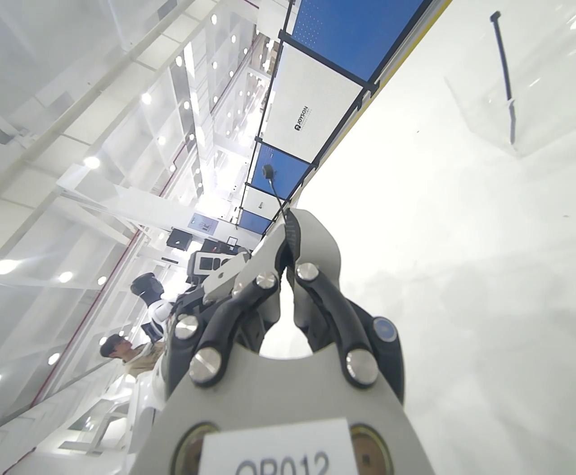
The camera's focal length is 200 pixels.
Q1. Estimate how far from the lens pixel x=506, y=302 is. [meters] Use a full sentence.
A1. The range from the camera to pixel x=506, y=302 is 0.122 m.

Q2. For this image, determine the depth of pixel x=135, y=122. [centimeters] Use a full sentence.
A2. The z-distance from the camera to pixel x=135, y=122 is 376.7 cm.

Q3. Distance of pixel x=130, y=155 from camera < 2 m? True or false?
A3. False

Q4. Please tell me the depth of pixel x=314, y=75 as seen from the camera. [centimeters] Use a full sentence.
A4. The range from the camera to pixel x=314, y=75 is 172.9 cm.

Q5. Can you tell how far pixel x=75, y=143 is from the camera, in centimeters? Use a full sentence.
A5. The camera sees pixel x=75, y=143 at a depth of 292.4 cm.

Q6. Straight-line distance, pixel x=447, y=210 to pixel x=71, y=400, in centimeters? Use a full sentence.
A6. Pixel x=447, y=210 and pixel x=71, y=400 sit about 681.5 cm from each other.

